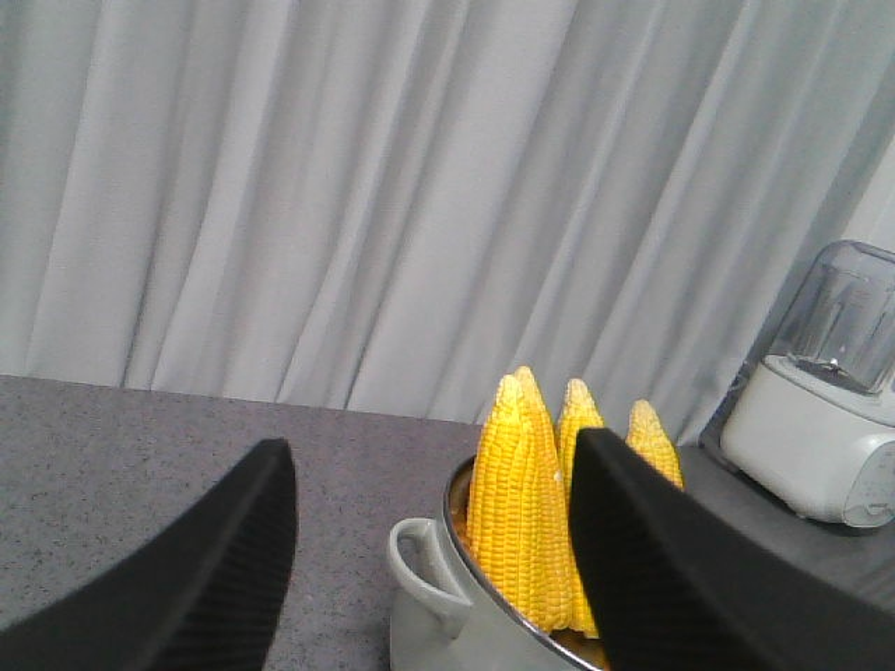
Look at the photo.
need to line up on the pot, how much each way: 0.02 m to the right / 0.23 m down
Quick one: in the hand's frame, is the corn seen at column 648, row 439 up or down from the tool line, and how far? 0.21 m down
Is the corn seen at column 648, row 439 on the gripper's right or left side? right
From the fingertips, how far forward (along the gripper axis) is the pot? 0.19 m
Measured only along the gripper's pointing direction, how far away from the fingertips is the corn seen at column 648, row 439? 0.34 m
